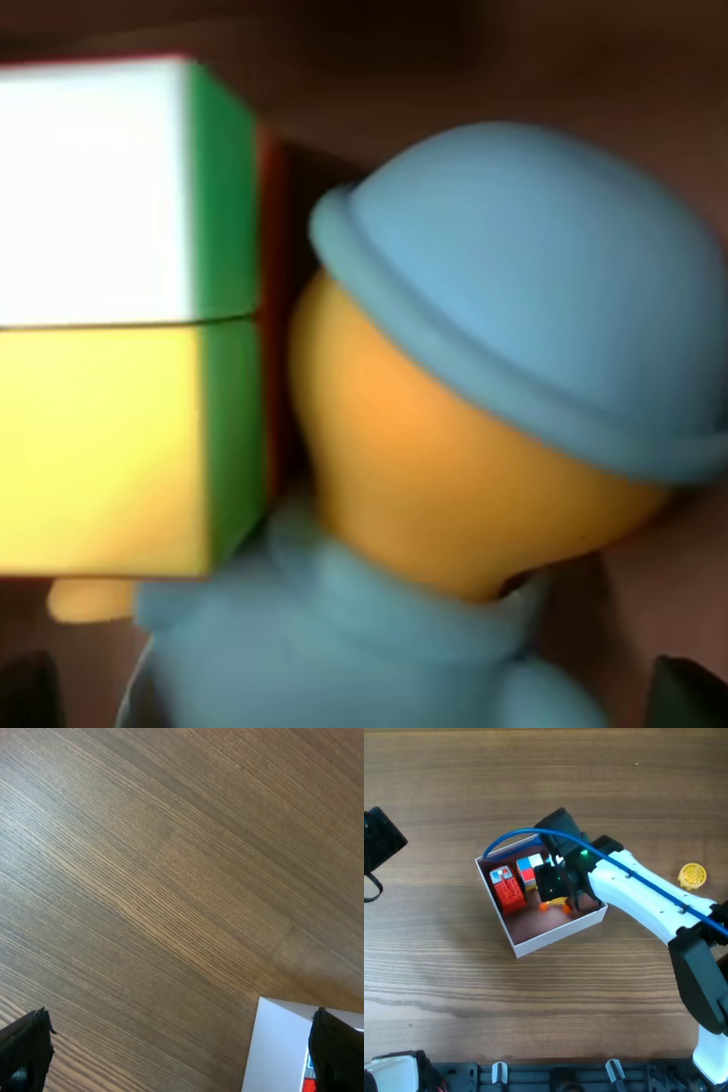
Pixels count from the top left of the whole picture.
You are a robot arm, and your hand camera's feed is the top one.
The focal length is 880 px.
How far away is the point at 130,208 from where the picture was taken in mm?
82

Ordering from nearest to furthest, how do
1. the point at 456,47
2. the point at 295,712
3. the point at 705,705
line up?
the point at 705,705 → the point at 295,712 → the point at 456,47

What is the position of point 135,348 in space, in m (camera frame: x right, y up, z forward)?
(-0.022, 0.001, 0.084)

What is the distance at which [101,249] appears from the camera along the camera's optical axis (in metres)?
0.082

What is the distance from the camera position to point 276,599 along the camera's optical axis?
10.3cm

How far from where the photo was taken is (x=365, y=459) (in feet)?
0.316

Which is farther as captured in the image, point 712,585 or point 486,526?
point 712,585

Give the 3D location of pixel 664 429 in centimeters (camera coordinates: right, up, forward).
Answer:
(3.2, -0.7, 9.2)

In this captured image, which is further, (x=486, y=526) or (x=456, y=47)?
(x=456, y=47)

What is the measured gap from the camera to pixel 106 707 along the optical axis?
0.460 ft

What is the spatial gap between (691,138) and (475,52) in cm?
3.3

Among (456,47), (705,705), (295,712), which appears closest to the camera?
(705,705)

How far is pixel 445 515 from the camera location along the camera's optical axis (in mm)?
96

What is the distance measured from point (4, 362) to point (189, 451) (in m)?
0.020

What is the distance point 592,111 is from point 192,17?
60 millimetres

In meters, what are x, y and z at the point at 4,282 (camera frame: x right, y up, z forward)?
(-0.034, 0.008, 0.084)

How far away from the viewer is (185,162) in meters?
0.082

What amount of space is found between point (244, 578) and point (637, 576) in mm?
63

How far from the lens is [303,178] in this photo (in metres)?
0.130

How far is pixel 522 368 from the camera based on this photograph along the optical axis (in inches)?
3.52

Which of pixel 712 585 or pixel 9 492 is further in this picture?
pixel 712 585

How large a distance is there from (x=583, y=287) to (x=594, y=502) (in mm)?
23

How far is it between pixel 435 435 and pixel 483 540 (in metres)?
0.015
